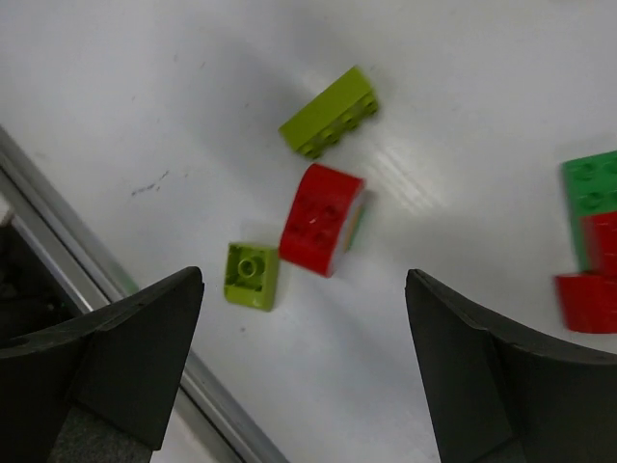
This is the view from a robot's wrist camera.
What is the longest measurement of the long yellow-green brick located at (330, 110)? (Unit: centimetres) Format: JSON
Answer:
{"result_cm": 6.3}
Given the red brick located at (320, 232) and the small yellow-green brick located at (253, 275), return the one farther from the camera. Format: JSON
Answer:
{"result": "small yellow-green brick"}
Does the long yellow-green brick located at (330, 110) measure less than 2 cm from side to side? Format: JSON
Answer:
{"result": false}
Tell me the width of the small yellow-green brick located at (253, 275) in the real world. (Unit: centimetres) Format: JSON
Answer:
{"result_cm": 3.6}
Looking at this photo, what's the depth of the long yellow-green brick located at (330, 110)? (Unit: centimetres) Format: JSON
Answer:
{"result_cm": 23.5}
